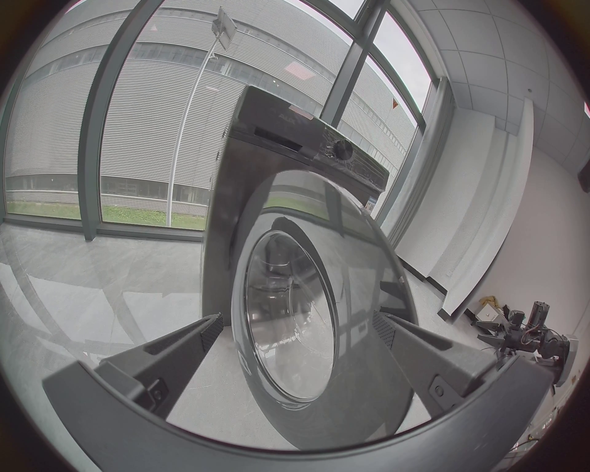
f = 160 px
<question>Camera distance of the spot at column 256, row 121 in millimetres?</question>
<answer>Approx. 279 mm</answer>
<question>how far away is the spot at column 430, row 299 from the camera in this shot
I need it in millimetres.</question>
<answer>Approx. 1565 mm</answer>
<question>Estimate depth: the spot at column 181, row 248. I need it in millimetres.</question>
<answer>Approx. 920 mm</answer>
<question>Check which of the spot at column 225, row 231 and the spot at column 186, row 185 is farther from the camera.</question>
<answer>The spot at column 186, row 185</answer>
